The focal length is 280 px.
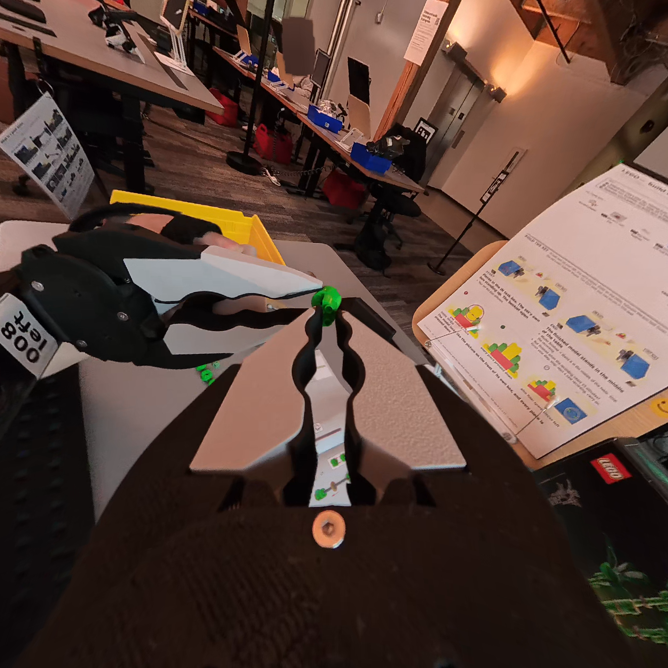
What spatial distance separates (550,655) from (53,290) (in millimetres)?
224

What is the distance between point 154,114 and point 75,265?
429.5cm

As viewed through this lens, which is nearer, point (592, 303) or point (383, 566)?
point (383, 566)

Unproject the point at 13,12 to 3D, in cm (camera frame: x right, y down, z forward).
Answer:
(-123.8, -124.5, 108.4)

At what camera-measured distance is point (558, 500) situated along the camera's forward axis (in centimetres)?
34.9

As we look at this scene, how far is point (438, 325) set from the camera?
529mm

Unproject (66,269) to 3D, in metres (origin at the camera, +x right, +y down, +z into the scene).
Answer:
(-0.138, -0.033, 0.144)

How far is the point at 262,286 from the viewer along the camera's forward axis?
0.501ft

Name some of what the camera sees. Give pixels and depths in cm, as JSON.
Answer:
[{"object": "grey table", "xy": [144, 405], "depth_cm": 38.9}]

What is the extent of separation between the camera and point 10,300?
0.474 ft

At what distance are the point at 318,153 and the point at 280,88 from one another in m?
0.887

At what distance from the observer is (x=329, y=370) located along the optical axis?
572 mm

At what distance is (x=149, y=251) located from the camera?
0.141m

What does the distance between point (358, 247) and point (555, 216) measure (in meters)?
2.254

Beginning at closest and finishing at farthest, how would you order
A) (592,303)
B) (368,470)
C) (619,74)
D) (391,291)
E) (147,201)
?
(368,470)
(592,303)
(147,201)
(391,291)
(619,74)

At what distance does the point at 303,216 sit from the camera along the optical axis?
112.50 inches

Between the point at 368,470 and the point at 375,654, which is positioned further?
the point at 368,470

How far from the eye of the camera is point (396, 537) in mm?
49
